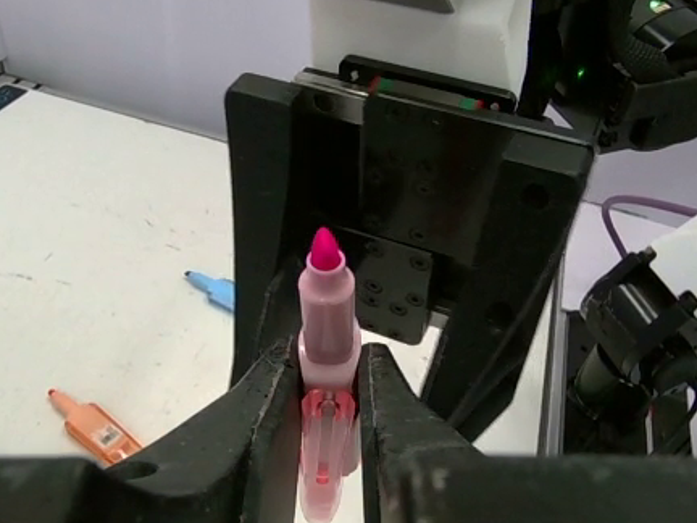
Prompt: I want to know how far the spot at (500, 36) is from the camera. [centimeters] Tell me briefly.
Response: Its depth is about 15.2 cm.

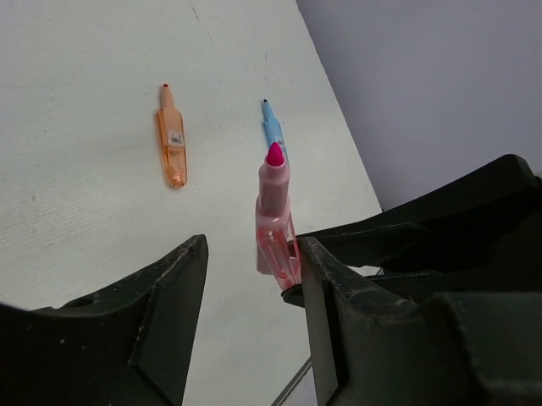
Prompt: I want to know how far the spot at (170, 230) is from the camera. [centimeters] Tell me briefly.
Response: Its depth is about 33.4 cm.

